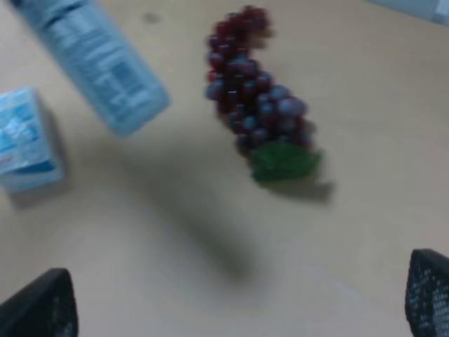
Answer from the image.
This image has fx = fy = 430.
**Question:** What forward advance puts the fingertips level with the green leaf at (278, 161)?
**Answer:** About 28.3 centimetres along the axis.

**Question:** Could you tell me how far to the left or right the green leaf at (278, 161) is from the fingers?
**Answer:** It's 5.6 centimetres to the right.

